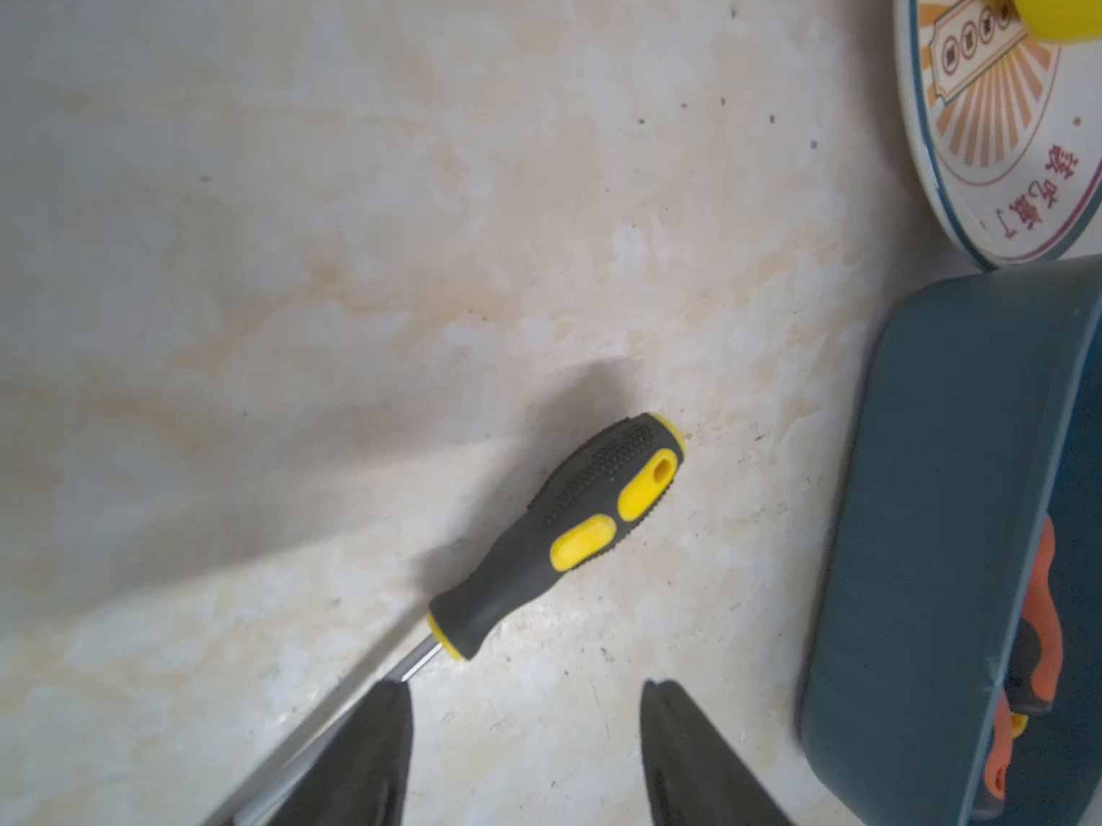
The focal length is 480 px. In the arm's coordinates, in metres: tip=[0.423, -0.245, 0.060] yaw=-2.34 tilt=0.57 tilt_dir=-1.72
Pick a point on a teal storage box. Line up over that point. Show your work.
Teal storage box: at (926, 524)
Spot straight below the gripper: (451, 610)
Gap right in the picture: about 0.173 m
Gap up in the picture: about 0.001 m
Picture right, in the arm's axes = (cos(yaw), sin(yaw)) = (cos(-2.34), sin(-2.34)) = (-0.696, -0.718)
Picture up, in the arm's axes = (-sin(yaw), cos(yaw)) = (0.718, -0.696)
Move = gap right * picture right + gap up * picture up = 0.173 * (-0.696, -0.718) + 0.001 * (0.718, -0.696) = (-0.120, -0.125) m
New position = tip + move = (0.423, -0.245) + (-0.120, -0.125) = (0.303, -0.370) m
Distance to move = sqrt((-0.120)^2 + (-0.125)^2) = 0.173 m
Lined up to begin with (within 0.02 m)? 0.173 >= 0.02, so no
